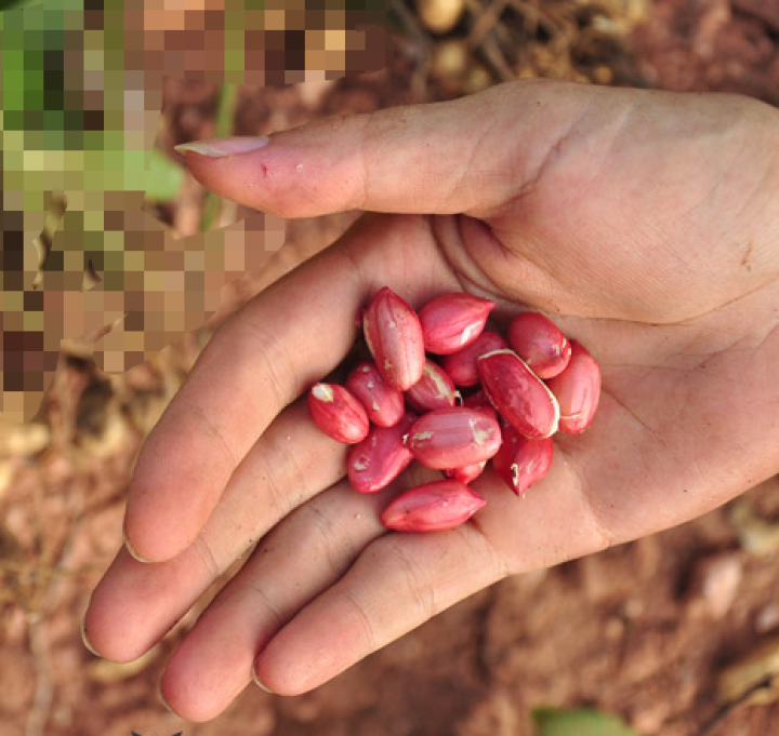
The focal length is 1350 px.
What distance separates the red skinned peanut located at 432,507 from the camera? A rough figure will do. Tell me briefly.
From the lens, the red skinned peanut located at 432,507 is about 235 millimetres away.
What distance separates the pile of peanuts located at 449,416 from the camera? A rough figure will do. Tell me briefly.
From the lens, the pile of peanuts located at 449,416 is about 237 millimetres away.
What distance separates the surface at 60,489 from the camera? A rough figure will do. Tell me briefly.
From the lens, the surface at 60,489 is about 300 millimetres away.
What distance separates the surface at 461,120 from the camera? A rough figure will do. Tell me briefly.
From the lens, the surface at 461,120 is about 229 millimetres away.
What distance separates the surface at 550,380 from the camera? A rough figure will do. Tell me briefly.
From the lens, the surface at 550,380 is about 244 millimetres away.
